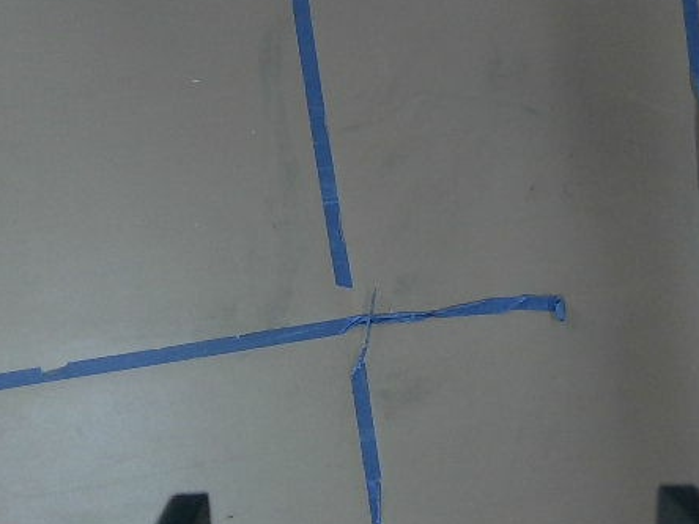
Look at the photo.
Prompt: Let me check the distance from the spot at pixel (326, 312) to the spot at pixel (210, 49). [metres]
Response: It comes to 0.173 metres.

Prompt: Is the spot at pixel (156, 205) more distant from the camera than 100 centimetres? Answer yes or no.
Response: no

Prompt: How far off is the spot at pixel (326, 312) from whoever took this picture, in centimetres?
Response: 45.6 centimetres, roughly.

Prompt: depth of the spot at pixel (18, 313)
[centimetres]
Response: It's about 45.0 centimetres away.

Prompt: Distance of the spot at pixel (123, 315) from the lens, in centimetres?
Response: The depth is 45.2 centimetres.

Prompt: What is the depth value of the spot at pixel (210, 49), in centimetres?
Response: Roughly 43.4 centimetres from the viewpoint.

